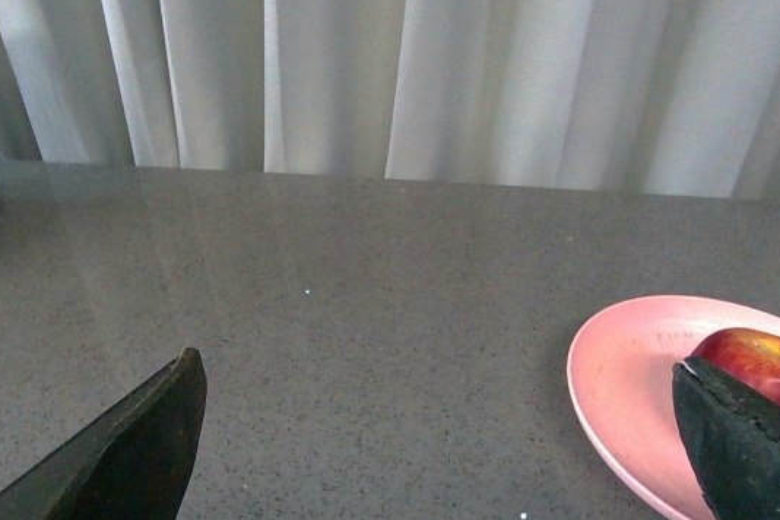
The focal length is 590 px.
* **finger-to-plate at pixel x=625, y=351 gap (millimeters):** 402
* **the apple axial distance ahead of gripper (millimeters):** 196
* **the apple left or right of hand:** right
